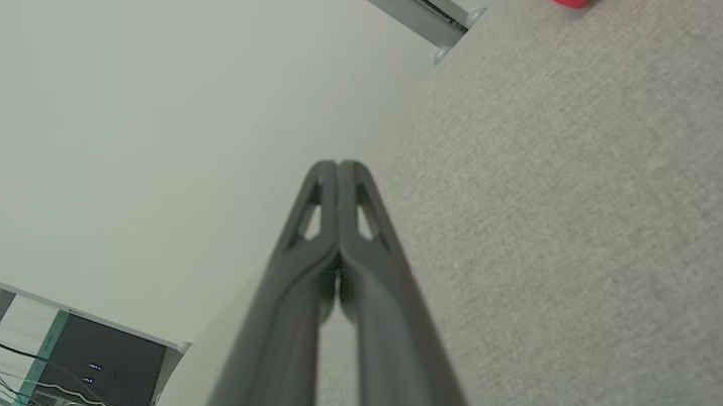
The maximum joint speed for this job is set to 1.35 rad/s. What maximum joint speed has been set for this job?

1.35 rad/s

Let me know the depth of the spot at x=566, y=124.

24.0 cm.

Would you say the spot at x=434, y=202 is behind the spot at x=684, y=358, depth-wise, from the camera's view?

Yes.

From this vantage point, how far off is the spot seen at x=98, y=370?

209.7 cm.

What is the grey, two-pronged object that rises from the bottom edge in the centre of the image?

A gripper

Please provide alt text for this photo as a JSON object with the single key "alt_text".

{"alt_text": "Tilted close-up view from a gripper camera, with its fingers over a speckled surface beside a plain pale area."}

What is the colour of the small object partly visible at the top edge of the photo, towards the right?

Red

